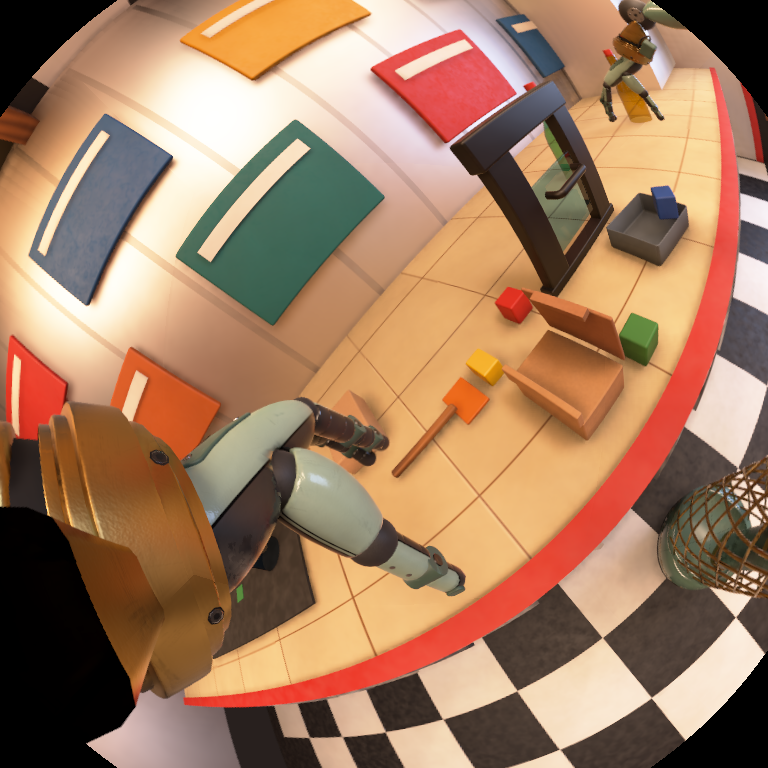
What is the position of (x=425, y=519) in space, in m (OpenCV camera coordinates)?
(0.070, 0.230, 0.436)

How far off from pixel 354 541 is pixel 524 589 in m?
0.33

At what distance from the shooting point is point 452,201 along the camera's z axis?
97.1 centimetres

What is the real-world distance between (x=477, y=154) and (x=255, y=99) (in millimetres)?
909

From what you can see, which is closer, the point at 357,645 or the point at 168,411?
the point at 357,645

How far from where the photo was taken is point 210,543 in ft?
0.13

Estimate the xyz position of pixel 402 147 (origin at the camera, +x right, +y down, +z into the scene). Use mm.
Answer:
(70, -897, 803)

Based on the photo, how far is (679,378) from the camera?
225 mm

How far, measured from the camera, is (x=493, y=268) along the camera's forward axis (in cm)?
64.5

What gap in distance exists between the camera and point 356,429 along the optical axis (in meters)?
0.15

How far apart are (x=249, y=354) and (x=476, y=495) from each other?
91.5cm

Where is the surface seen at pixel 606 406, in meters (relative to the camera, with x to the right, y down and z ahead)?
(0.295, 0.030, 0.292)

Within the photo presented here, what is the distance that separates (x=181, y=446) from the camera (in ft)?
3.19

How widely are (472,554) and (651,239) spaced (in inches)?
26.44

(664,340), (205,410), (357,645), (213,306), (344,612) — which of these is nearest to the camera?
(664,340)

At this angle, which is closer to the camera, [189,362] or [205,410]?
[189,362]

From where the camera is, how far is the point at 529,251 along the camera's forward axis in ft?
1.36

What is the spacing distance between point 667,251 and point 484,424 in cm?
49.3

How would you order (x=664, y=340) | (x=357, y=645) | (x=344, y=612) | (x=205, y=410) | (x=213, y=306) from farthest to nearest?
(x=205, y=410), (x=213, y=306), (x=344, y=612), (x=357, y=645), (x=664, y=340)

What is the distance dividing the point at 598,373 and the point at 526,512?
0.21m

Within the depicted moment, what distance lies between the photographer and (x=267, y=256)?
813 millimetres

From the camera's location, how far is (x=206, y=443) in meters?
0.07
